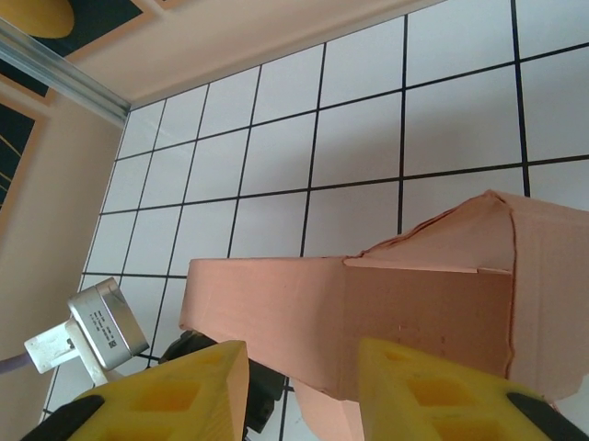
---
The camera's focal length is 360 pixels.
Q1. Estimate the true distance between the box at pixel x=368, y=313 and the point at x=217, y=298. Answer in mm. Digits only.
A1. 94

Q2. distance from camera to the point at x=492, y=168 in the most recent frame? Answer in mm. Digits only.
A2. 301

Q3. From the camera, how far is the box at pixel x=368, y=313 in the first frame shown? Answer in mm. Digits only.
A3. 106

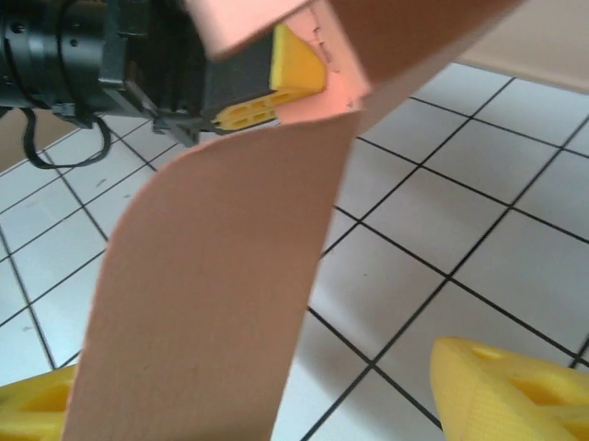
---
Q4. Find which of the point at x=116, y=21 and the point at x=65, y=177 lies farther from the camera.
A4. point at x=65, y=177

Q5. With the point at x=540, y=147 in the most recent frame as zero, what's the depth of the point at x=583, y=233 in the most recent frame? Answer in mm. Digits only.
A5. -70

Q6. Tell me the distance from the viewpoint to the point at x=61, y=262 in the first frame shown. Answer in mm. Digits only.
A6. 604

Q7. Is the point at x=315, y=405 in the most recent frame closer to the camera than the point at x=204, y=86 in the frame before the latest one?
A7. Yes.

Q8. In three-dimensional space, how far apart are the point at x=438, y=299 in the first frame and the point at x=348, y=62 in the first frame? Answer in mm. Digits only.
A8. 379

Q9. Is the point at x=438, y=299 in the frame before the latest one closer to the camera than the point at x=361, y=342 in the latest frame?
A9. Yes.

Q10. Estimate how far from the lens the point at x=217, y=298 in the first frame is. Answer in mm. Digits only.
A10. 178

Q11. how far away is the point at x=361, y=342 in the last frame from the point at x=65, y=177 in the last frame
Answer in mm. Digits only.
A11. 480

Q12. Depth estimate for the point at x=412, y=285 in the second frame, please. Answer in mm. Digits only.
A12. 311

